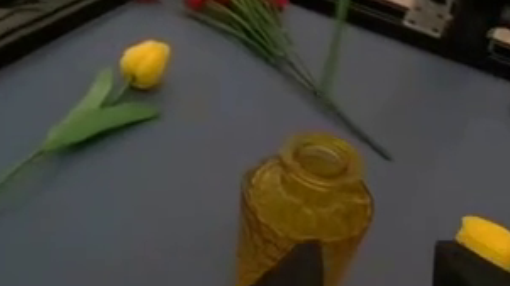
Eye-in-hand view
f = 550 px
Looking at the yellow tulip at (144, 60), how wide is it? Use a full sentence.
The width across the yellow tulip at (144, 60) works out to 3.5 centimeters.
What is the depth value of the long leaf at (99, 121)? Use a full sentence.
The camera is separated from the long leaf at (99, 121) by 41.0 centimeters.
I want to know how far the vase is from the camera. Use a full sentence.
The picture puts the vase at a depth of 28.6 centimeters.
